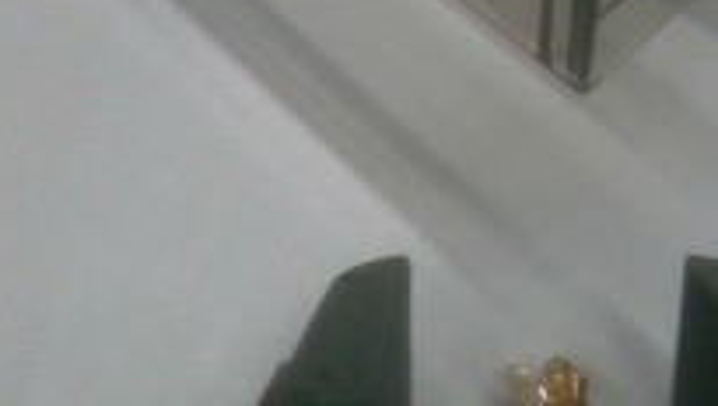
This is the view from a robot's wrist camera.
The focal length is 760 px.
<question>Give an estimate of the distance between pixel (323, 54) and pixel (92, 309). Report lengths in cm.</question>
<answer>6.1</answer>
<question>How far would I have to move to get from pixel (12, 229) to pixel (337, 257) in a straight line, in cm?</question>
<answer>5.4</answer>
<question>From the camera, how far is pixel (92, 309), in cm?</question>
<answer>12.7</answer>
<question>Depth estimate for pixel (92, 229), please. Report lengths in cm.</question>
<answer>13.5</answer>
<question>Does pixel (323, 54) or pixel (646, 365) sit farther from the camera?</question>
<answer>pixel (323, 54)</answer>
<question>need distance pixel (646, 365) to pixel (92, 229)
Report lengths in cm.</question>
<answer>9.3</answer>
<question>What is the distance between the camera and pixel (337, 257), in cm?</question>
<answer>12.8</answer>
